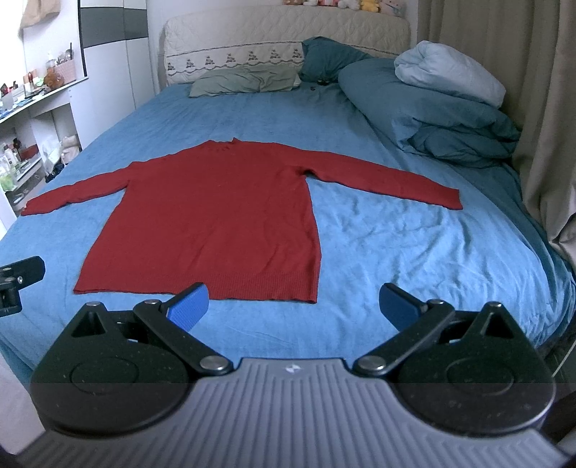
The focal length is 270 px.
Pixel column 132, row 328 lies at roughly 7.7 cm from the camera.
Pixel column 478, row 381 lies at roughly 4.4 cm from the camera.
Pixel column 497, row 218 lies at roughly 46.5 cm from the camera.
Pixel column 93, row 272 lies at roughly 36.7 cm from the camera.
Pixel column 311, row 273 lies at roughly 37.8 cm from the camera.
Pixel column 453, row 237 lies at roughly 42.9 cm from the camera.
